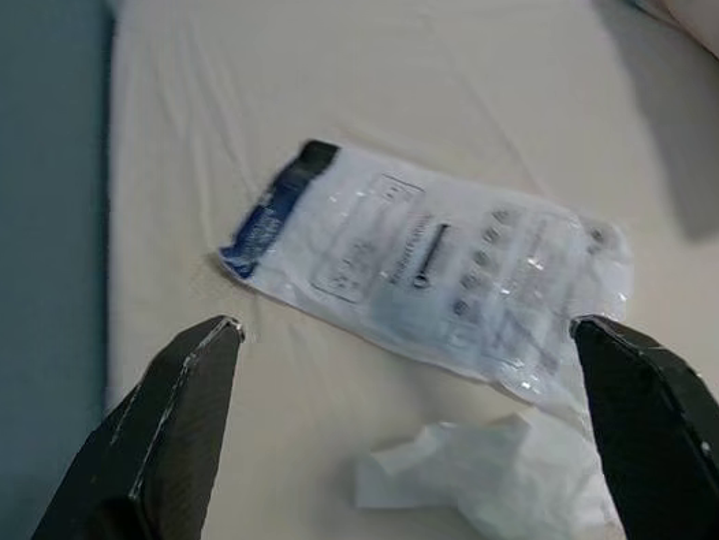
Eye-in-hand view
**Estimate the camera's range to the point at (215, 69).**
65.5 cm

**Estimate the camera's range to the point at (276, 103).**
61.7 cm

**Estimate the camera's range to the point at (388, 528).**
37.9 cm

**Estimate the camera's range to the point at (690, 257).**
45.5 cm

